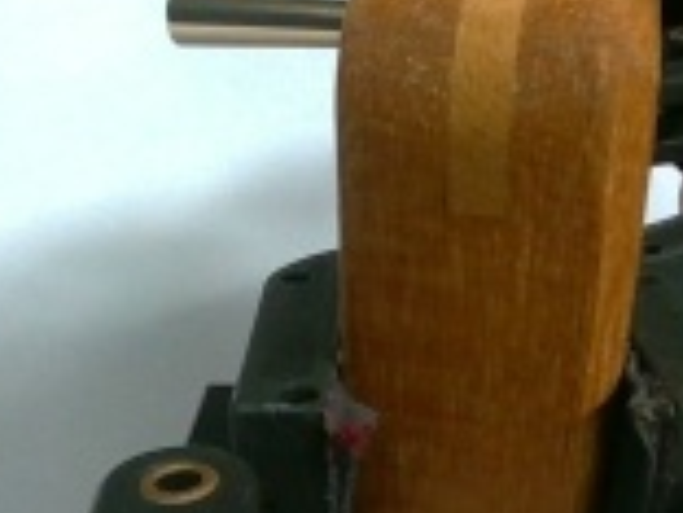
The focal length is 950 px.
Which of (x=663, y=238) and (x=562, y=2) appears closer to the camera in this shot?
(x=562, y=2)

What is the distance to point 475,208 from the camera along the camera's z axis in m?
0.07

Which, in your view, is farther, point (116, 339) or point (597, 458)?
point (116, 339)

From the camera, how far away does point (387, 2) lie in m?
0.07

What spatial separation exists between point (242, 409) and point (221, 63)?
27.9cm

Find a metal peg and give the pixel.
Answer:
(251, 15)

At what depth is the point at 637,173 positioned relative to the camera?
70 mm

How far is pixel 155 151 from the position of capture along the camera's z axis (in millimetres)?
303

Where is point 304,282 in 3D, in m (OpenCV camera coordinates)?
(-0.004, 0.003, 0.104)

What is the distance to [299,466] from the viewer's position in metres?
0.08

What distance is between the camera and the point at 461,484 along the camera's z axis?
81 mm

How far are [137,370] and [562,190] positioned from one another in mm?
195

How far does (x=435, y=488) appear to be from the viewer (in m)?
0.08

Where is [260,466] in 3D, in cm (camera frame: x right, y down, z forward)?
(-0.7, 1.8, 8.0)

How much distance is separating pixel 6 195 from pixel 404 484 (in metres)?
0.21

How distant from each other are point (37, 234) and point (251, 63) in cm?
11.9

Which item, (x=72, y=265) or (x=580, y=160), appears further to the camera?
(x=72, y=265)

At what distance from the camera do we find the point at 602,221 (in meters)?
0.07
